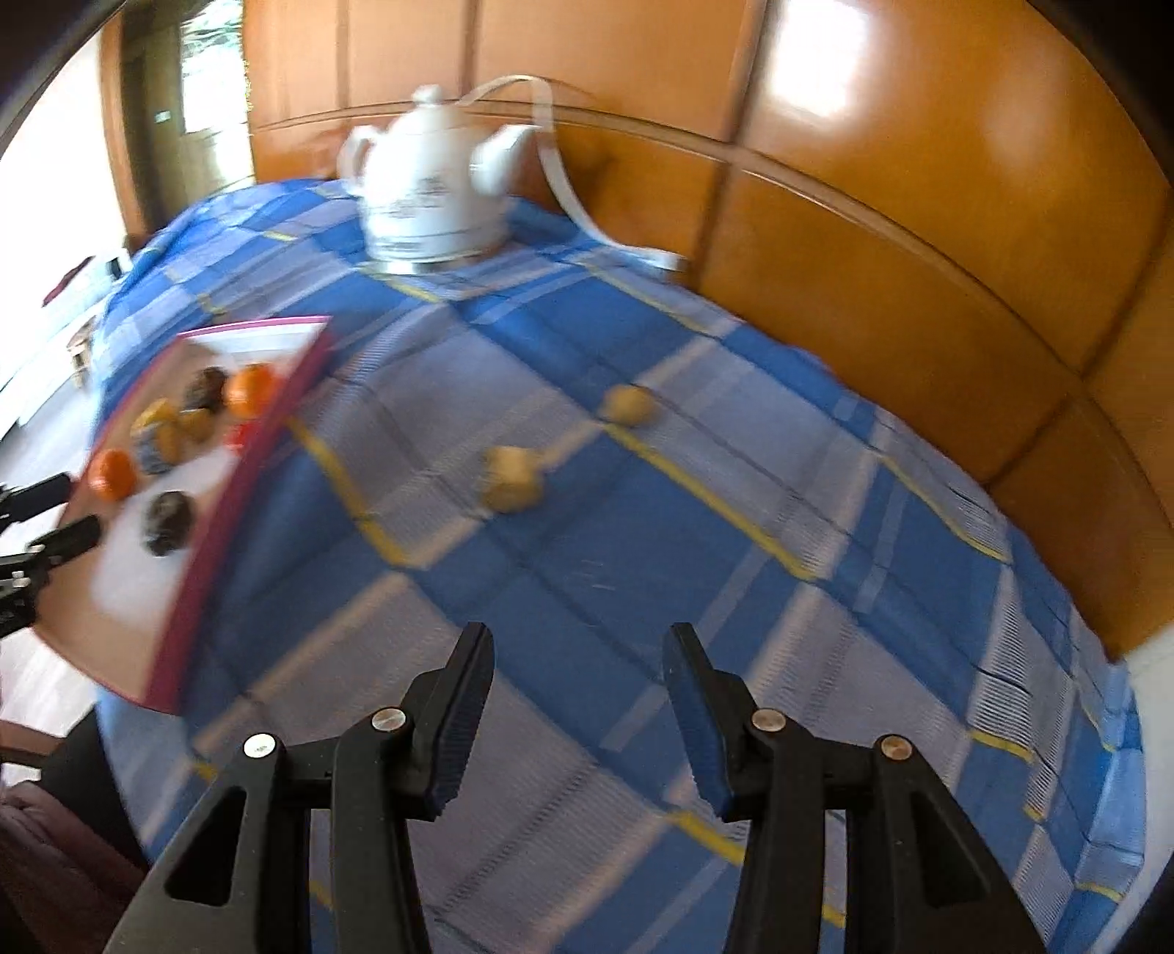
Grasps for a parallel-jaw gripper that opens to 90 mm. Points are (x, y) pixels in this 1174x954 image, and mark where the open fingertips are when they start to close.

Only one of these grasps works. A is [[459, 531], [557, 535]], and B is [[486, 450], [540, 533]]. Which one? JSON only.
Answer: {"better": "B", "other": "misses"}

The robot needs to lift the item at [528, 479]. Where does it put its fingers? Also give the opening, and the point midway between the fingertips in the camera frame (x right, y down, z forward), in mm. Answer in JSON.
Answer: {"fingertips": [[465, 489], [556, 487]], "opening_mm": 51, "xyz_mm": [-36, -14, 245]}

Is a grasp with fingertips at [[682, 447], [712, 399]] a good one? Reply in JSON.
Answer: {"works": false, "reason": "misses"}

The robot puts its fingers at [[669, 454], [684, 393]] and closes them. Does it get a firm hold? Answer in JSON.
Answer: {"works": false, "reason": "misses"}

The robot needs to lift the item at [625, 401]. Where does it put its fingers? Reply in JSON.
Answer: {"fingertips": [[600, 400], [659, 422]]}

